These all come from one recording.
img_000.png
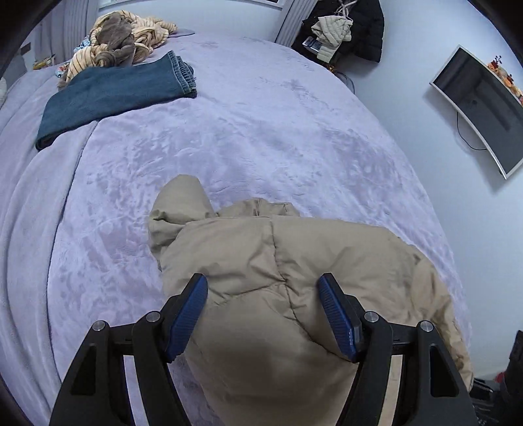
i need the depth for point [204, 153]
Somewhere near 30.8 cm.

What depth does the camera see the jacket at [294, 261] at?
12.8 cm, roughly.

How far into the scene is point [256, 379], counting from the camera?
It's 9.7 cm away.

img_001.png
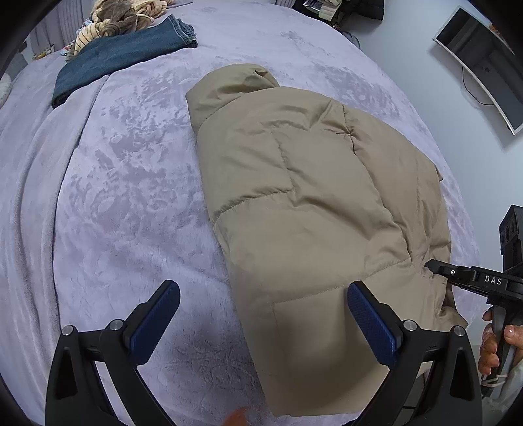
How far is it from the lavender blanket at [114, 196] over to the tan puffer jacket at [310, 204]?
About 23.1 cm.

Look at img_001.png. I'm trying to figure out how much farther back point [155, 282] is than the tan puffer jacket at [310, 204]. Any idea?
Around 4.4 cm, I think.

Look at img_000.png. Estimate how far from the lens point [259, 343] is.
I'd estimate 10.4 cm.

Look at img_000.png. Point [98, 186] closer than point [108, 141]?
Yes.

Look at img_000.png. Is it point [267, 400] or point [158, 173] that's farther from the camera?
I think point [158, 173].

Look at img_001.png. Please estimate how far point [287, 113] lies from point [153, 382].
My estimate is 31.1 cm.

